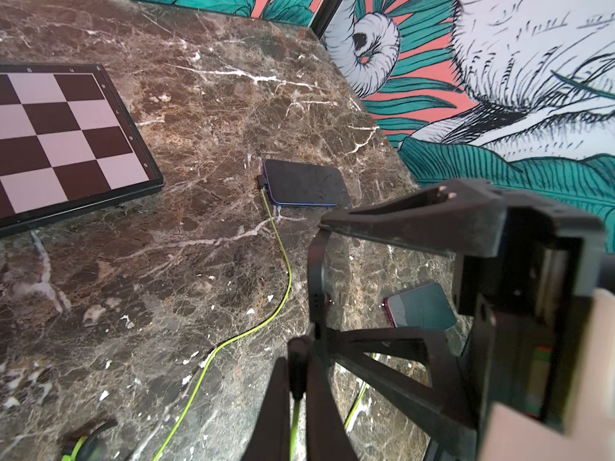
(1) Need depth of the dark plug at column 295, row 379 from the camera. Use m.
Solution: 0.087
(2) Need depth of the plugged-in phone at column 305, row 184 from the camera. Use m.
Solution: 0.396
(3) Need depth of point column 185, row 402 from the camera. Use m.
Solution: 0.221
